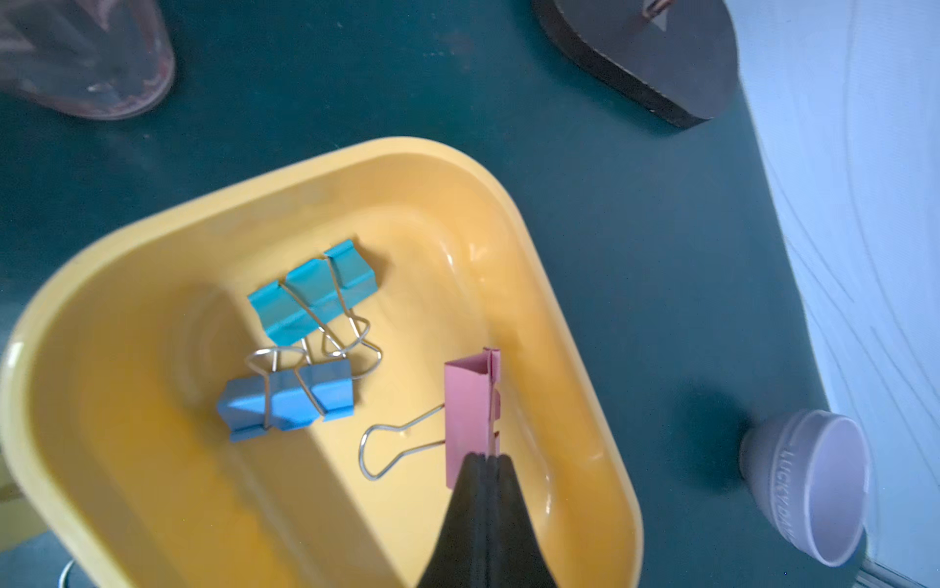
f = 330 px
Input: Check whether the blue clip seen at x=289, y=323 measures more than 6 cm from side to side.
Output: no
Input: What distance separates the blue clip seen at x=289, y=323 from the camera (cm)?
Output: 14.8 cm
